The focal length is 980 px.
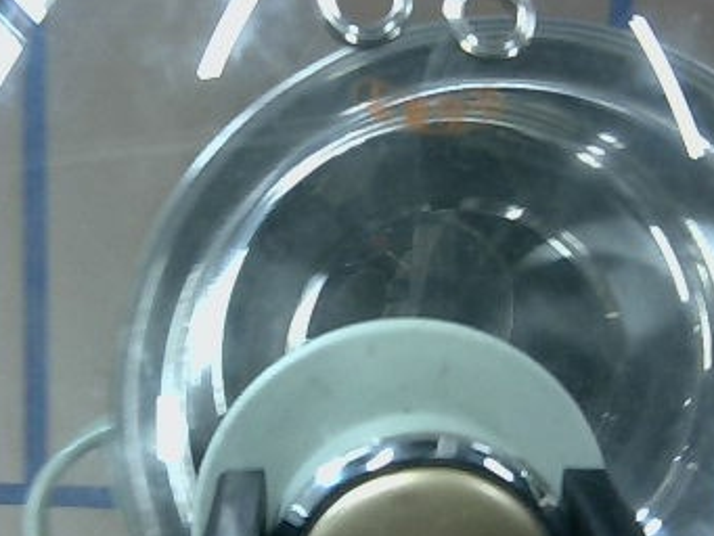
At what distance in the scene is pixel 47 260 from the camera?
410 millimetres

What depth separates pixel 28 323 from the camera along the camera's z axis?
0.414 meters

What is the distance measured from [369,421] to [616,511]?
4.1 cm

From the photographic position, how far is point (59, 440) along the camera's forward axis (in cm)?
42.1

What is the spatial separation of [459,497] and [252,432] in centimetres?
3.8

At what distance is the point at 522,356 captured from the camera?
0.543 feet

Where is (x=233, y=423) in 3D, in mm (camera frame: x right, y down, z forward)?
(-20, 25, 159)

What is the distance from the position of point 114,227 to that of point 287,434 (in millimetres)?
271

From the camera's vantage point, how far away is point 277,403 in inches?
6.28

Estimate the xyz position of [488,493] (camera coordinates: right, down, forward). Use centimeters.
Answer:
(1.9, 3.2, 14.0)

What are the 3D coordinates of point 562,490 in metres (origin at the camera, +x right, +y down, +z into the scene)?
(0.032, 0.035, 0.151)

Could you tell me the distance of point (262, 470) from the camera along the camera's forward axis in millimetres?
153

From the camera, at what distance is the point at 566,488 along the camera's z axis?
5.85 inches

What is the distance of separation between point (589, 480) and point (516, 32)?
0.326ft

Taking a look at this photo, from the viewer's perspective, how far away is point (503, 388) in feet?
0.536

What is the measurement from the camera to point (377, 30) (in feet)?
0.671
